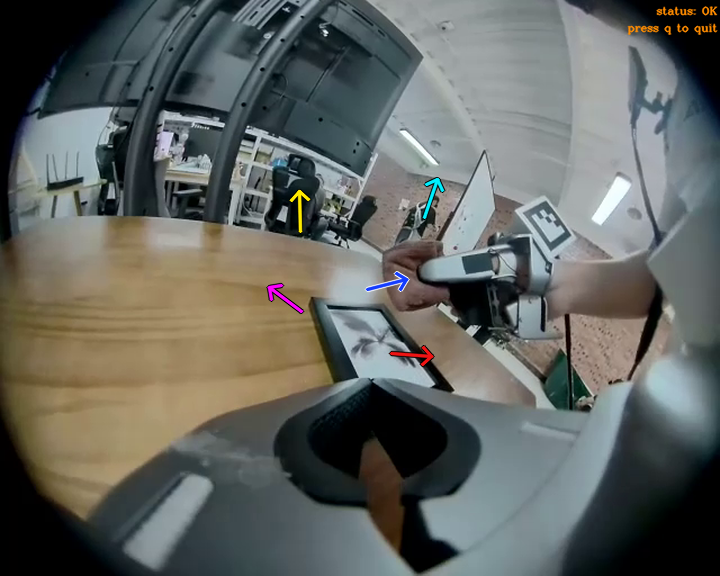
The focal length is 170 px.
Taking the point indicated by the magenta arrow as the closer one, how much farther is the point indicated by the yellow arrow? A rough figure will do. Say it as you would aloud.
four feet
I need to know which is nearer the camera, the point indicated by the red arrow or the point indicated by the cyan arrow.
the point indicated by the red arrow
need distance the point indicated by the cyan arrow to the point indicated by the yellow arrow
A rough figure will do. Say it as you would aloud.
eleven feet
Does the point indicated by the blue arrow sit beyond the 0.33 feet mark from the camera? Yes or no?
yes
